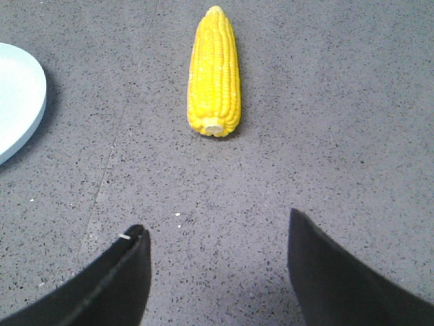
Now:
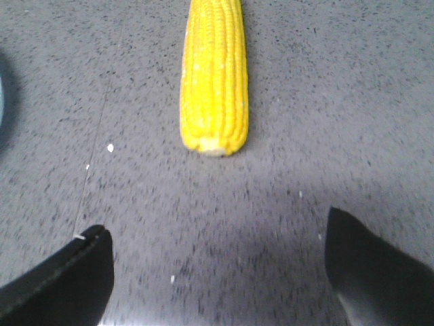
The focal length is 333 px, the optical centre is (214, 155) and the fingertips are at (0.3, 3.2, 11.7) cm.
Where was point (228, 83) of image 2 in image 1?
[225, 79]
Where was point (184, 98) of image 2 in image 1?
[190, 90]
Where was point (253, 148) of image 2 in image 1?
[244, 135]
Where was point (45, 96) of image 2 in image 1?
[79, 98]
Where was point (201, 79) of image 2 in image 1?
[204, 77]
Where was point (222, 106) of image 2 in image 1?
[220, 93]
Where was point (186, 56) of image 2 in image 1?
[192, 65]
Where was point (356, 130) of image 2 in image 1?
[325, 123]
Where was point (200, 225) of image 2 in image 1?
[202, 187]
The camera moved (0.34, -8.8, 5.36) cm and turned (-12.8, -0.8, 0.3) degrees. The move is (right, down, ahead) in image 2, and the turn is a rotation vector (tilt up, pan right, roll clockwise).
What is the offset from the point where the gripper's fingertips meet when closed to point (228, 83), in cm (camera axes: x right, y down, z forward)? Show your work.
Same point in image 1: (225, 79)
Lens distortion: small
Without the rotation = (225, 79) rotated by (12.8, 0.8, -0.3) degrees = (230, -5)
Shift in y = -5 - 83 = -88 px
Pixels from centre = -5 - 155 = -160 px
Depth = (focal length * move down - pixels from centre * move ahead) / shift = (333 * (-8.8) - (-160) * 5.36) / (-88) = (-2930.4 - (-857.6)) / (-88) = -2072.8 / (-88) = 23.6 cm
Right of the camera = (x - centre x) * depth / focal length = (228 - 214) * 23.6 / 333 = 1.0 cm
Down from the camera = (y - centre y) * depth / focal length = (83 - 155) * 23.6 / 333 = -5.1 cm
Offset = (right, down, depth) - fingertips = (1.0, -5.1, 23.6) - (0.3, 3.2, 11.7) = (0.7, -8.3, 11.9) cm
Between the fingers? no
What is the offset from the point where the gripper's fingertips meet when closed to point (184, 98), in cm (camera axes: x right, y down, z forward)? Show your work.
Same point in image 1: (190, 90)
Lens distortion: small
Without the rotation = (190, 90) rotated by (12.8, 0.8, -0.3) degrees = (193, 8)
Shift in y = 8 - 98 = -90 px
Pixels from centre = 8 - 155 = -147 px
Depth = (focal length * move down - pixels from centre * move ahead) / shift = (333 * (-8.8) - (-147) * 5.36) / (-90) = (-2930.4 - (-787.92)) / (-90) = -2142.48 / (-90) = 23.8 cm
Right of the camera = (x - centre x) * depth / focal length = (184 - 214) * 23.8 / 333 = -2.1 cm
Down from the camera = (y - centre y) * depth / focal length = (98 - 155) * 23.8 / 333 = -4.1 cm
Offset = (right, down, depth) - fingertips = (-2.1, -4.1, 23.8) - (0.3, 3.2, 11.7) = (-2.4, -7.3, 12.1) cm
Between the fingers? no
